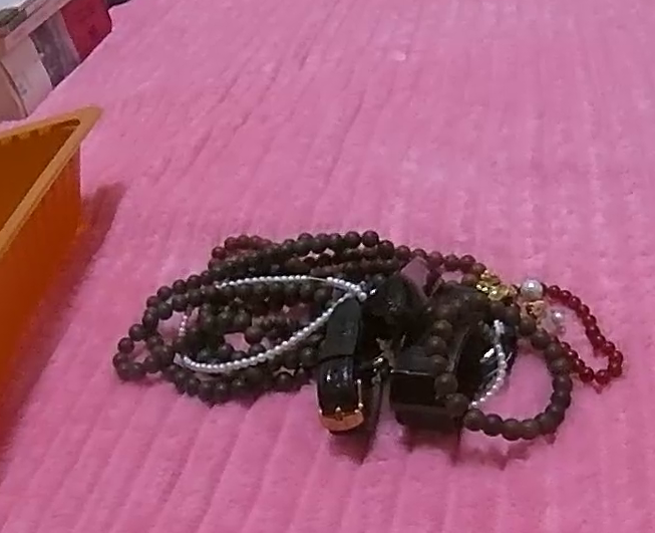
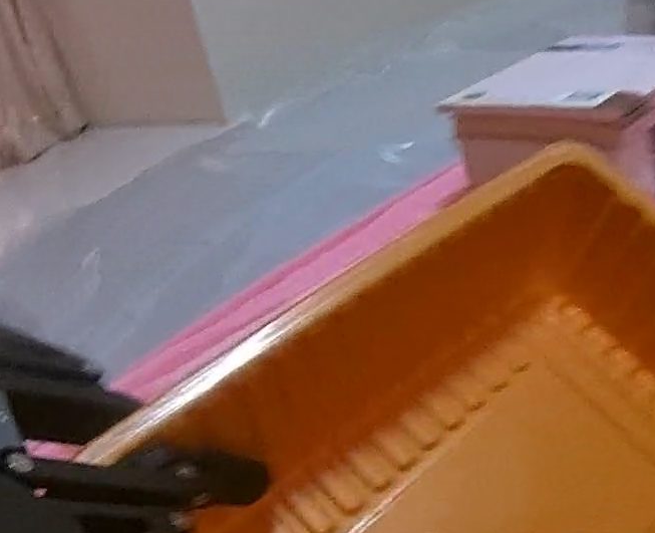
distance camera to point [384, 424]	12 inches
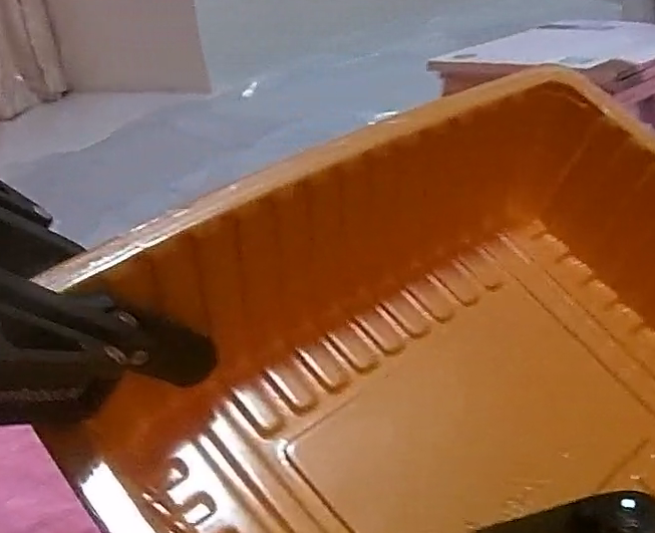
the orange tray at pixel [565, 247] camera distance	13 inches
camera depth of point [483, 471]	10 inches
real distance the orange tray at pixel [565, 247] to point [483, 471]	5 inches
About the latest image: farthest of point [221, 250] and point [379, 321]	Point [379, 321]
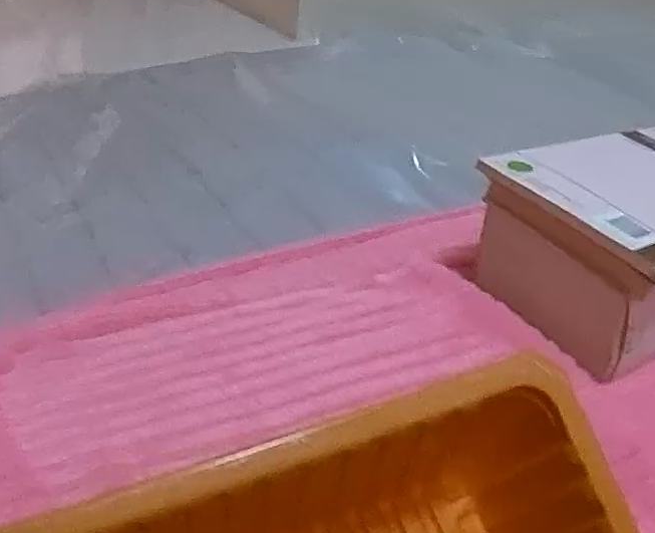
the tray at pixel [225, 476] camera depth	9 inches
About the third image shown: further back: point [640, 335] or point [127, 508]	Point [640, 335]
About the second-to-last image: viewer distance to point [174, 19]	48 inches
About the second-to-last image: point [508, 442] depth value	10 inches
